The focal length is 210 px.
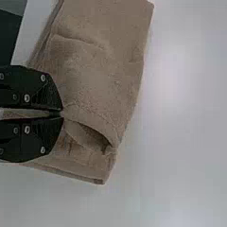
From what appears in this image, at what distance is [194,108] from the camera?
0.429m

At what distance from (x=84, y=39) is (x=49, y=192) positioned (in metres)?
0.244

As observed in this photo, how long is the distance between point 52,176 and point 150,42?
0.335 meters

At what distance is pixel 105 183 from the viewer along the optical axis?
302 millimetres

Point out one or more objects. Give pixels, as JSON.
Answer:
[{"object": "brown towel", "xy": [103, 71]}]

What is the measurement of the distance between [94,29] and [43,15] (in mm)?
87

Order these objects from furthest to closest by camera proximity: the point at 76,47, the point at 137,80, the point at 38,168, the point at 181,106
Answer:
the point at 181,106
the point at 137,80
the point at 76,47
the point at 38,168

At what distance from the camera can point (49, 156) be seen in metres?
0.277

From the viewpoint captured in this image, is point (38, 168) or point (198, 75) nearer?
point (38, 168)

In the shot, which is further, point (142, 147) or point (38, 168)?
point (142, 147)

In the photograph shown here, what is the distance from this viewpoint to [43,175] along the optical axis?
0.276 meters

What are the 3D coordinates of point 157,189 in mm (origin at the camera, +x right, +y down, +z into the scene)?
(72, 124, 330)

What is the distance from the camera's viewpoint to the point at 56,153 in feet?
0.917

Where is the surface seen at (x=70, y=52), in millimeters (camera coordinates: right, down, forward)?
(-64, -91, 313)

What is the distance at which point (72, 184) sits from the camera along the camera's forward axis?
28.5 cm

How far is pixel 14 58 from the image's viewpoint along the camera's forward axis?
0.315 metres

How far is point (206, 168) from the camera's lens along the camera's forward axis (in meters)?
0.386
